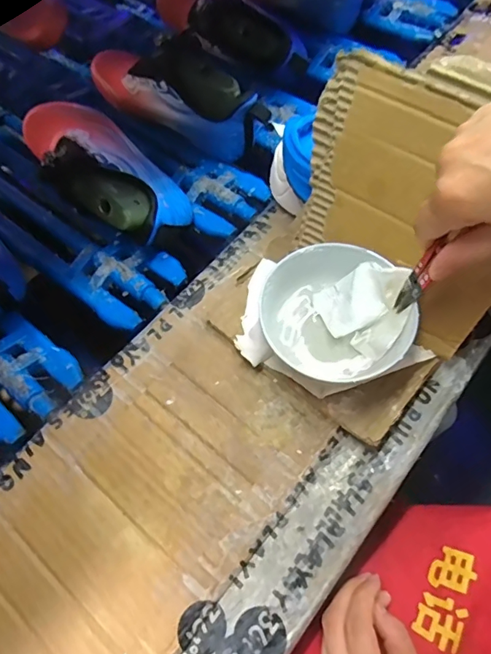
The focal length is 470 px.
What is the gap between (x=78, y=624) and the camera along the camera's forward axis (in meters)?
0.31

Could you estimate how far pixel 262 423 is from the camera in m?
0.36

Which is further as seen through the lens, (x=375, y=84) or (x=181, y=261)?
(x=181, y=261)

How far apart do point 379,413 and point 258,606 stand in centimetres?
15.7

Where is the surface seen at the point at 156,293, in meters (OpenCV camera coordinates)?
(-0.088, -0.033, 0.465)

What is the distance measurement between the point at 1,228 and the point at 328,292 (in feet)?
1.21

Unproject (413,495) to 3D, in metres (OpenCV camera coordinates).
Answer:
(0.375, 0.377, 1.049)

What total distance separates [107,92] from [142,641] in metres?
0.57

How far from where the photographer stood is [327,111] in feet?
1.12

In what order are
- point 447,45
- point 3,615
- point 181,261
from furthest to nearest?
point 447,45, point 181,261, point 3,615

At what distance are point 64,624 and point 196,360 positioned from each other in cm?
20.2

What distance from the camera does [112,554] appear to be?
0.33 m

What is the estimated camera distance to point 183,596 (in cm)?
31.4

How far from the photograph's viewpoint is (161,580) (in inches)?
12.53

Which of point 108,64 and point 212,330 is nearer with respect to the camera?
point 212,330

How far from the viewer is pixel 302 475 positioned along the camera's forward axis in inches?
13.57

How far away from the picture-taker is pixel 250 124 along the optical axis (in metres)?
0.51

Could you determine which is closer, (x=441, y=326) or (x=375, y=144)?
(x=375, y=144)

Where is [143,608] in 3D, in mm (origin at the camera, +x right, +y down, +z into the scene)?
(-67, 186, 310)

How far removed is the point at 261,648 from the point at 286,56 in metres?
0.60

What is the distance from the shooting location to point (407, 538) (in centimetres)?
39.0

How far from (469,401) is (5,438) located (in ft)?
3.29

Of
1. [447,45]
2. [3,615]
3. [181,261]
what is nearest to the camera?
[3,615]
